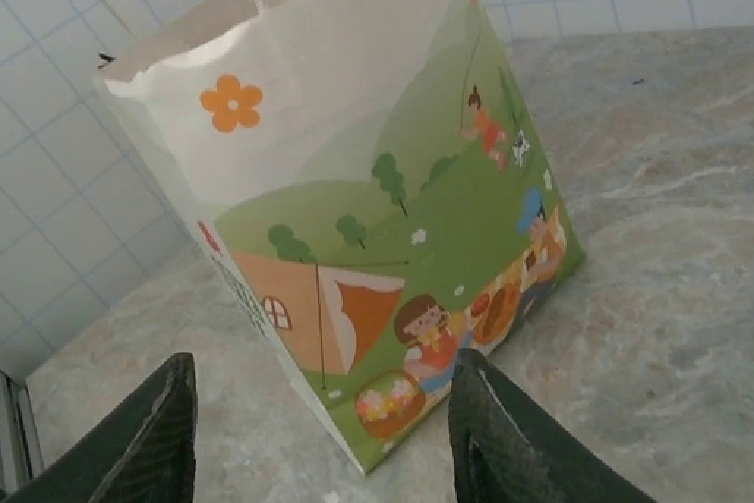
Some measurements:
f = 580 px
how far r the fingers from the bag at (328,120)
Report lengths in m. No need to be exact.
0.17
